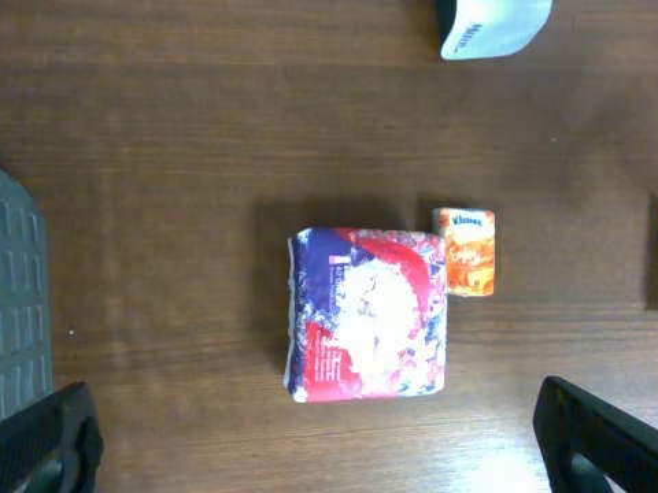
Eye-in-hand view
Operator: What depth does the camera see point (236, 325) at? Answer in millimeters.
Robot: 386
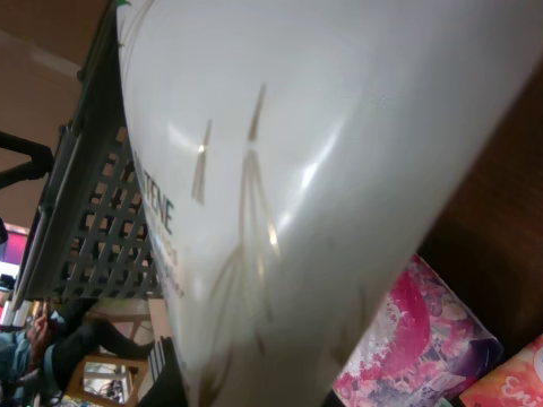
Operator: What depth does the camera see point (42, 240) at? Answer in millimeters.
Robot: 373
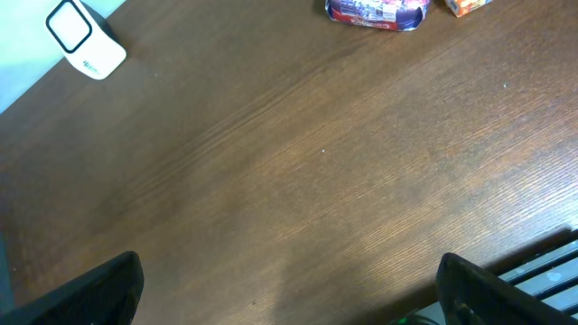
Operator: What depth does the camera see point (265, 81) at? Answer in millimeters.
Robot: 456
